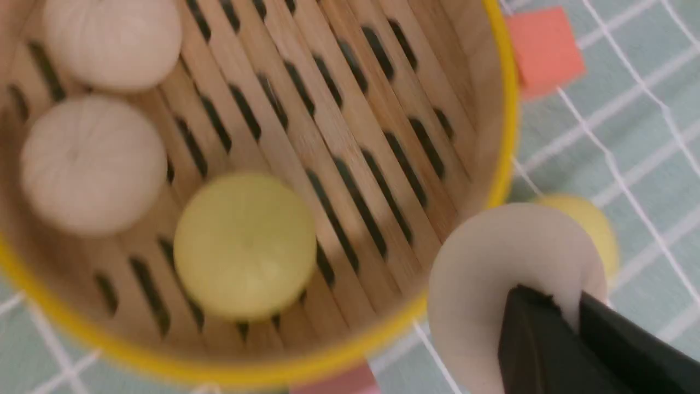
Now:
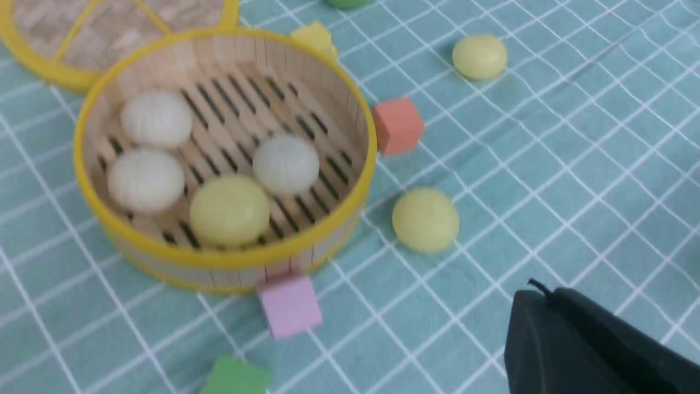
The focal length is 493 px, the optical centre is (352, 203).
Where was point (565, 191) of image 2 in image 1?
out of view
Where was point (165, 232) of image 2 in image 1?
[134, 258]
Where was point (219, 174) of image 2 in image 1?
[228, 145]
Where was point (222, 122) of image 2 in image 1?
[235, 28]
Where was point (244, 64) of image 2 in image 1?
out of view
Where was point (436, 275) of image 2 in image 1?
hidden
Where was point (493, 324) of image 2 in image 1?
out of view
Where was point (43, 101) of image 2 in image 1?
out of view
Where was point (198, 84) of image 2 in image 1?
out of view
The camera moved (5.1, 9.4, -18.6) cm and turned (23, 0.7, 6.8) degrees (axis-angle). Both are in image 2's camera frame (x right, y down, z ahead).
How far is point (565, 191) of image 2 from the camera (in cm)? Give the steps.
Match in image 1: out of view, so can't triangulate
Estimated depth ≈ 46.8 cm
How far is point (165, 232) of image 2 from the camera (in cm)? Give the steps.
Match in image 1: (134, 258)
Lens distortion: small
Corrected for the turn = (134, 258) rotated by (-23, -0.7, -6.8) degrees = (115, 513)
Parallax in y = 513 - 232 = 281 px
Pixels from centre = 513 - 203 = 310 px
Depth = (focal length * move down - pixels from centre * move ahead) / parallax = (493 * 9.4 - 310 * (-18.6)) / 281 = (4634.2 - (-5766)) / 281 = 10400.2 / 281 = 37.0 cm
